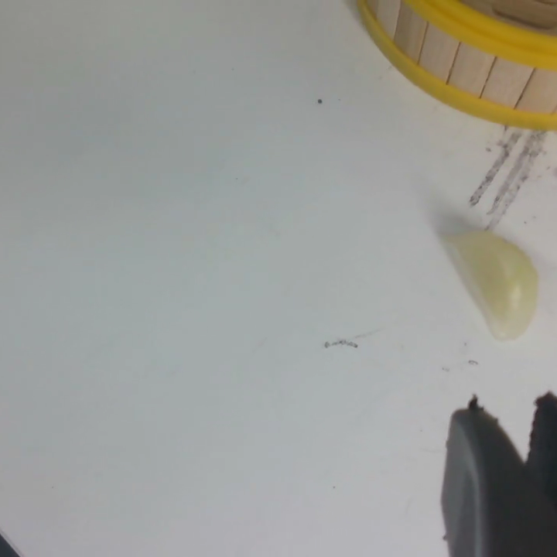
How far is the pale dumpling at 495,268 from me, looking through this camera? -> 0.331 m
What's the minimum gripper opening that fits around the pale dumpling at 495,268? -> 0.031 m
Next: overall length of the pale dumpling at 495,268. -> 0.053 m
